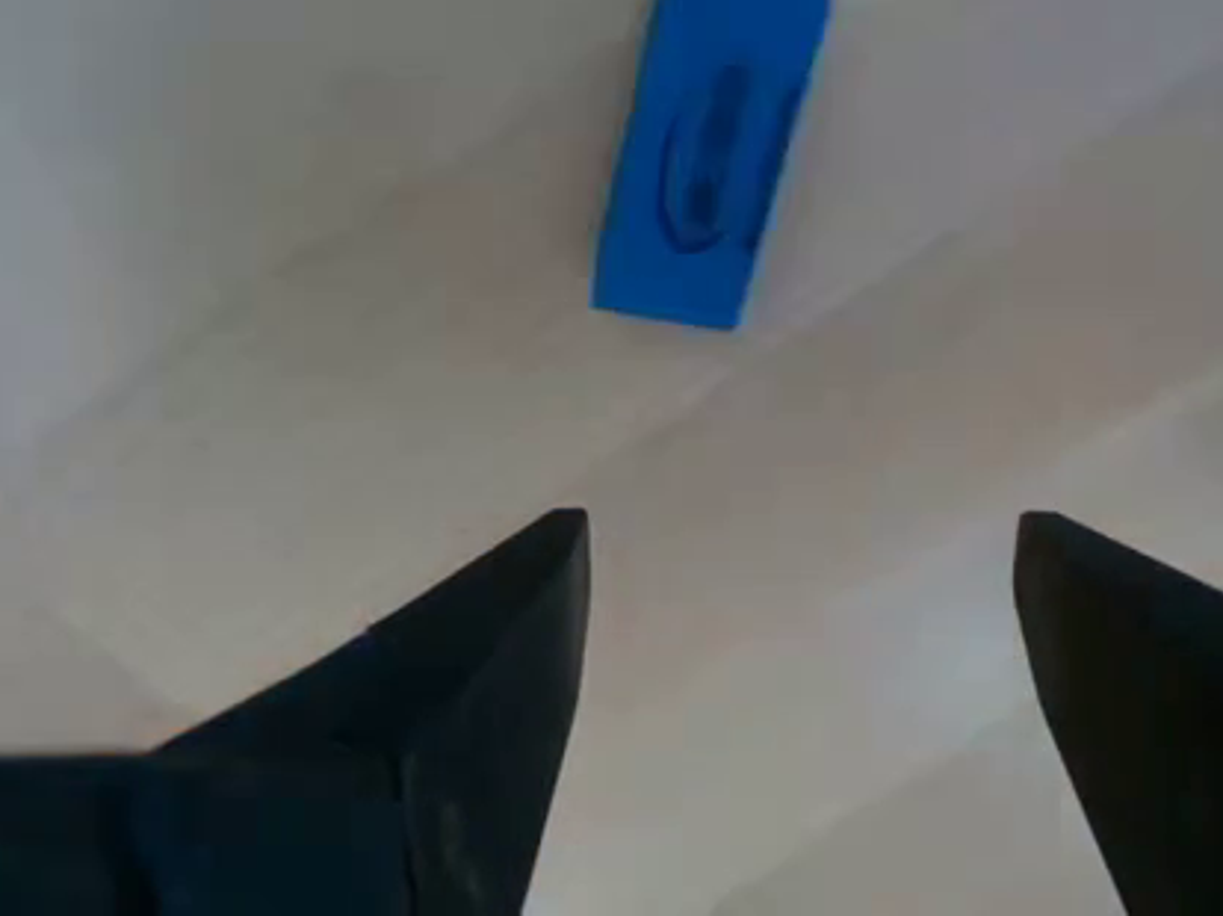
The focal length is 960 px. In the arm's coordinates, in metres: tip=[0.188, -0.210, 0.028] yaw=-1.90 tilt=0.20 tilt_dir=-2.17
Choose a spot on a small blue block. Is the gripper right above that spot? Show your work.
Small blue block: pixel (713, 119)
Where the gripper would land: (743, 407)
Gap right in the picture ~ -0.005 m
Gap up in the picture ~ 0.043 m
Picture right, in the arm's axes = (cos(yaw), sin(yaw)) = (cos(-1.90), sin(-1.90)) = (-0.323, -0.946)
Picture up, in the arm's axes = (-sin(yaw), cos(yaw)) = (0.946, -0.323)
Move = gap right * picture right + gap up * picture up = -0.005 * (-0.323, -0.946) + 0.043 * (0.946, -0.323) = (0.042, -0.009) m
Target = tip + move = (0.188, -0.210) + (0.042, -0.009) = (0.230, -0.219) m
Length of the move = sqrt(0.042**2 + (-0.009)**2) = 0.043 m
Lined up (within 0.02 m)? 0.043 >= 0.02, so no
